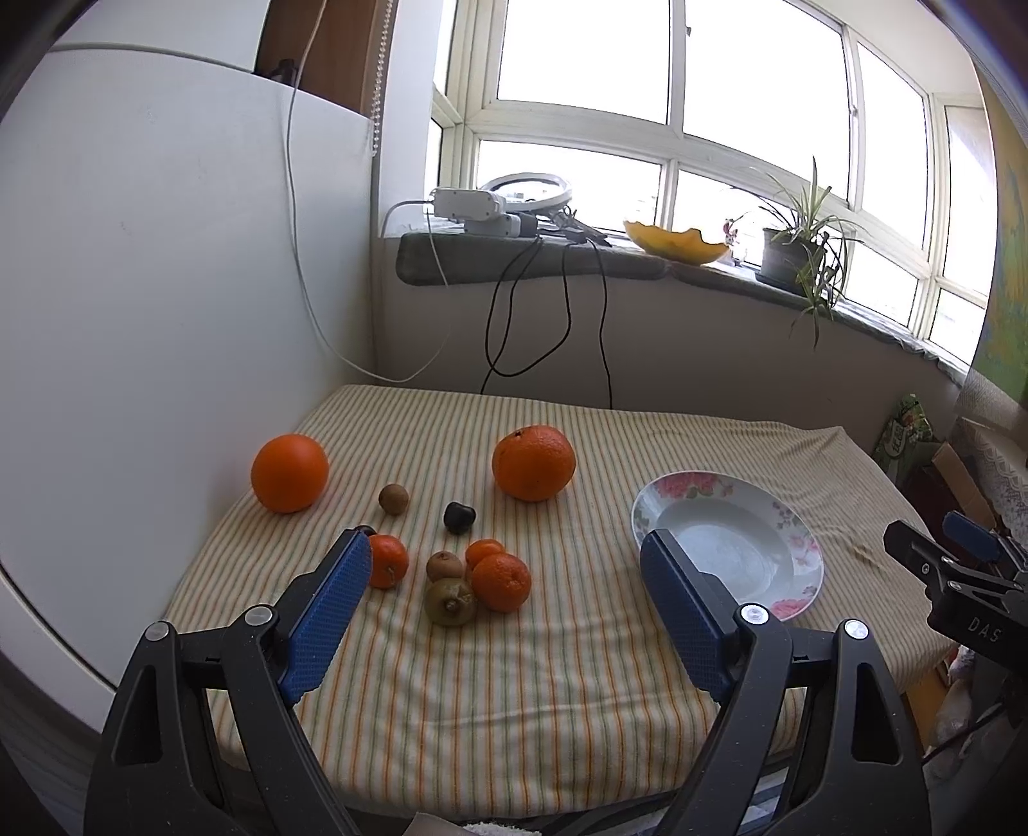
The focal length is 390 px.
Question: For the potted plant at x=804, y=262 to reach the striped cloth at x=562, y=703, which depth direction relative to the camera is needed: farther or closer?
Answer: closer

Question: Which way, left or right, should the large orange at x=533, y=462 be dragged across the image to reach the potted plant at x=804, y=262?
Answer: right

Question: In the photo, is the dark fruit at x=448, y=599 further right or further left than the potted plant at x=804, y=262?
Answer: left

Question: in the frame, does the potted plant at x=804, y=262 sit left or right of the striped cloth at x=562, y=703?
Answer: right

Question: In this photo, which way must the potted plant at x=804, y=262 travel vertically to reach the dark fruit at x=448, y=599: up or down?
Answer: down

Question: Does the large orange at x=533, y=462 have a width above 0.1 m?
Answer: nope

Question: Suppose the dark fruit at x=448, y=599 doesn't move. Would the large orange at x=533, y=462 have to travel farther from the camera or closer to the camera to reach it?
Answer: closer

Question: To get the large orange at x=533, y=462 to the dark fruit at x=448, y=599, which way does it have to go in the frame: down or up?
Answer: down

